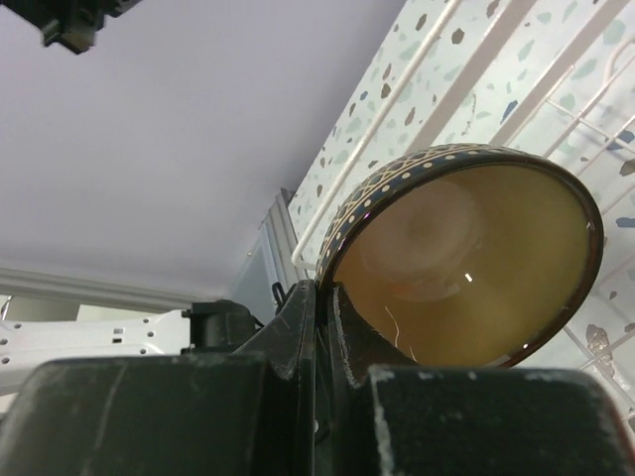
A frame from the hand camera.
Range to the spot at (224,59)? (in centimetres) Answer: 50.4
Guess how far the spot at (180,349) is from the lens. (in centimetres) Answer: 37.8
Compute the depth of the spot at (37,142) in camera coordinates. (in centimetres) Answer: 51.5
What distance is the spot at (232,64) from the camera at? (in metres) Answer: 0.510
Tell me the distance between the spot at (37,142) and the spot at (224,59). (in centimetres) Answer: 27.5
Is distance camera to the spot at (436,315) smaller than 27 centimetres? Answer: Yes.
